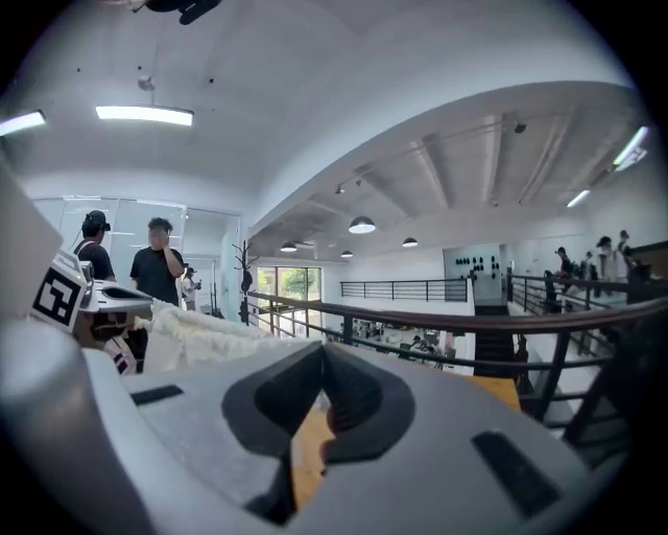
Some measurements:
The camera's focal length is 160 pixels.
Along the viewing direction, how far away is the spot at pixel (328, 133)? 118.4cm.
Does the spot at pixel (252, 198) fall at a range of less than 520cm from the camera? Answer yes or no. Yes.
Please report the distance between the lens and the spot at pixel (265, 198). 216.5cm.
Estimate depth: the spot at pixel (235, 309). 248.1cm.
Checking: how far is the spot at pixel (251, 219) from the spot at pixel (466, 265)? 753.5cm.
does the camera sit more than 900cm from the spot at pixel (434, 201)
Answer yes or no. No.
